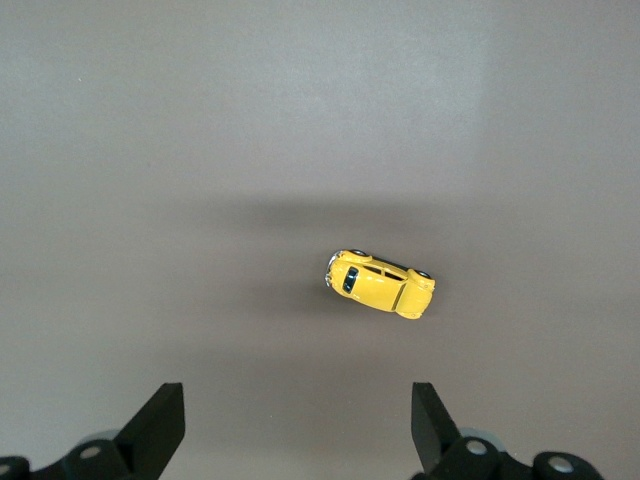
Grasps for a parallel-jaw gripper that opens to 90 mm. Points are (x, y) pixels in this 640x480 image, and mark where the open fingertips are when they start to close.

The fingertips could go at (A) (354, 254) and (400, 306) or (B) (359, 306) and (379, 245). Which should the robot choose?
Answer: B

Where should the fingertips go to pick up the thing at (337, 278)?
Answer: [[367, 307], [390, 253]]

